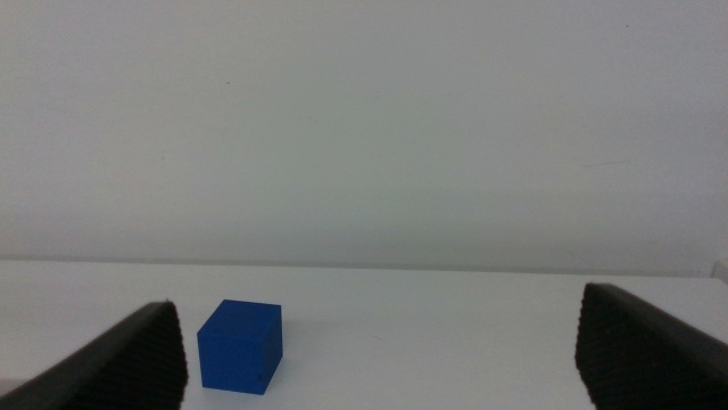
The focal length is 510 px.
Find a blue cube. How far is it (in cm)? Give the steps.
Location: (241, 331)
Opposite edges: (198, 342), (281, 350)
Size in pixels = sqrt((281 - 198)^2 + (350 - 342)^2) = 83 px
True size ≈ 7.0 cm
Distance from the camera = focal length * true size / size in pixels = 510 * 7.0 / 83 = 43.0 cm
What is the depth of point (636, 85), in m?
0.570
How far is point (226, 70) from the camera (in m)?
0.571
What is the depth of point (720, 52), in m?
0.555
